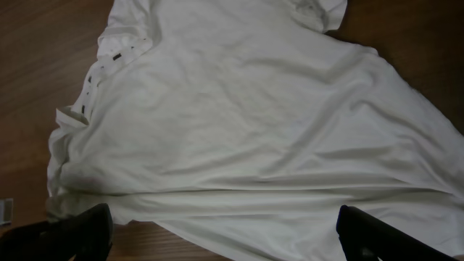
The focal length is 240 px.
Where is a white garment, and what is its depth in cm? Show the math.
Location: (243, 124)
Edge pixels: (56, 130), (455, 130)
Size in the image = 455 - 56 = 399 px
Physical size ≈ 56.6 cm
Distance = focal length * physical size / size in the image = 240 * 56.6 / 399 = 34.0 cm
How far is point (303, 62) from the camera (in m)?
0.295
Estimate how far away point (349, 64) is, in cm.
28.5
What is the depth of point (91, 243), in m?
0.081
